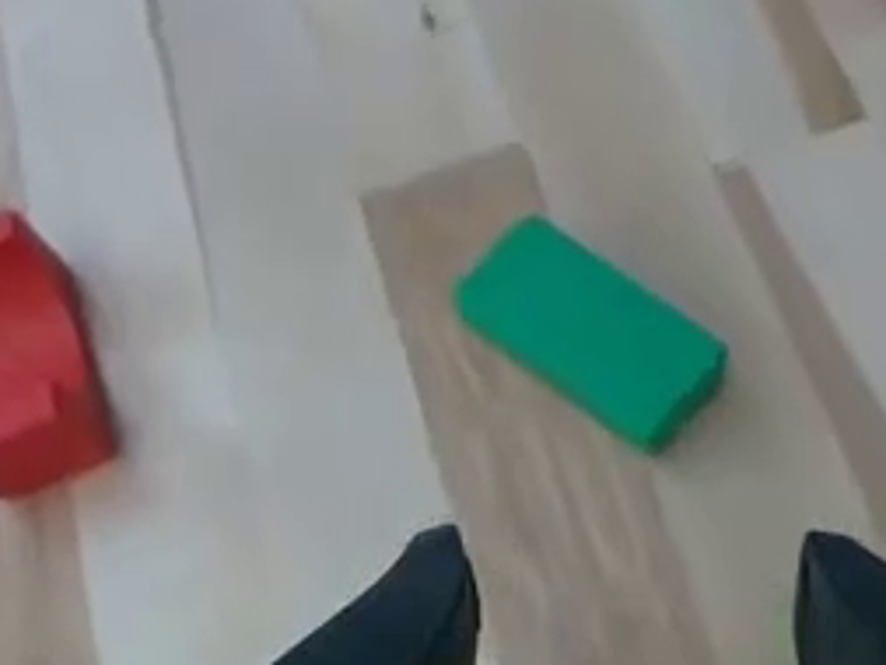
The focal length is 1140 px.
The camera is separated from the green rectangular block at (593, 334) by 263 millimetres.
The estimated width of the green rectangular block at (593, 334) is 32 millimetres.
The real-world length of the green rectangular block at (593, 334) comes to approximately 64 millimetres.
